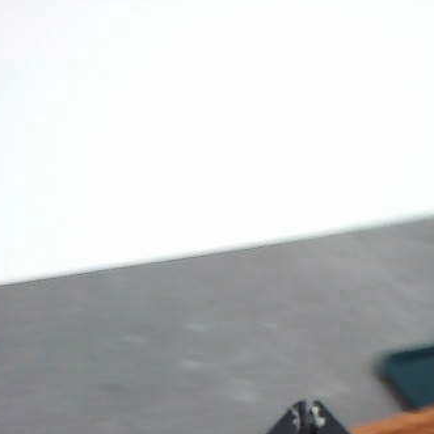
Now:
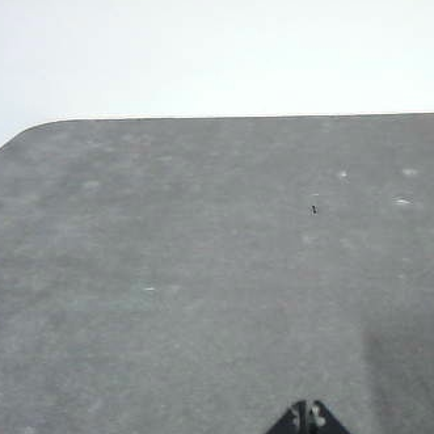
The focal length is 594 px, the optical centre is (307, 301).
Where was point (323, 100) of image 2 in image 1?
[113, 255]
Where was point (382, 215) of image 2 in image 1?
[174, 383]
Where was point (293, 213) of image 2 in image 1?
[91, 396]
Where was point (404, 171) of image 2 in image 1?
[192, 327]
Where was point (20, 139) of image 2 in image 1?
out of view
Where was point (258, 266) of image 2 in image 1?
out of view
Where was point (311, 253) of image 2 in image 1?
out of view
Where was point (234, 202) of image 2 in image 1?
[32, 393]
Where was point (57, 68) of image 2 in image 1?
out of view
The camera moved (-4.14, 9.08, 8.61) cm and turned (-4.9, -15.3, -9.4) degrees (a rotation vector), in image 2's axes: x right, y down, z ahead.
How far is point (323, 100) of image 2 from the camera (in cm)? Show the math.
In image 1: (113, 255)
Lens distortion: small
Without the rotation = (113, 255) rotated by (4.9, 15.3, 9.4) degrees = (290, 189)
Shift in y = 189 - 100 = 89 px
Pixels from centre = 189 - 301 = -112 px
Depth = (focal length × move down - pixels from centre × move ahead) / shift = (594 × 9.08 - (-112) × 8.61) / 89 = (5393.52 - (-964.32)) / 89 = 6357.84 / 89 = 71.4 cm
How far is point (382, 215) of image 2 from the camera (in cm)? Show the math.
In image 1: (174, 383)
Lens distortion: small
Without the rotation = (174, 383) rotated by (4.9, 15.3, 9.4) degrees = (327, 321)
Shift in y = 321 - 215 = 106 px
Pixels from centre = 321 - 301 = 20 px
Depth = (focal length × move down - pixels from centre × move ahead) / shift = (594 × 9.08 - 20 × 8.61) / 106 = (5393.52 - 172.2) / 106 = 5221.32 / 106 = 49.3 cm
